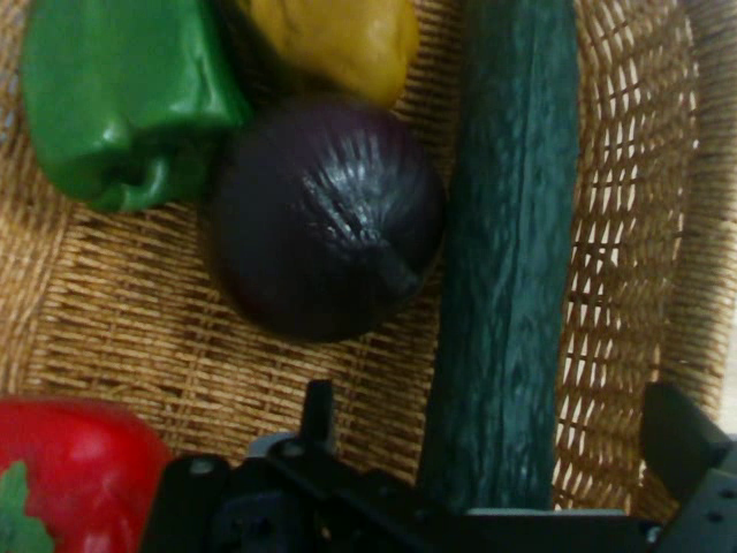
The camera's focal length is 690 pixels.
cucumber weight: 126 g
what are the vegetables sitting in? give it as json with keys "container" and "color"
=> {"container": "woven basket", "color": "brown"}
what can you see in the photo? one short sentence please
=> there's a green pepper, a yellow vegetable, a dark purple onion, a cucumber, a red pepper and a black gripper in view, with a woven basket.
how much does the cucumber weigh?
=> 126 g
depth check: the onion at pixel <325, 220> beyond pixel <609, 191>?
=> No
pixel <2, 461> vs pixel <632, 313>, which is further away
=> pixel <632, 313>
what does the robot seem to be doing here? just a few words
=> picking vegetables from a basket
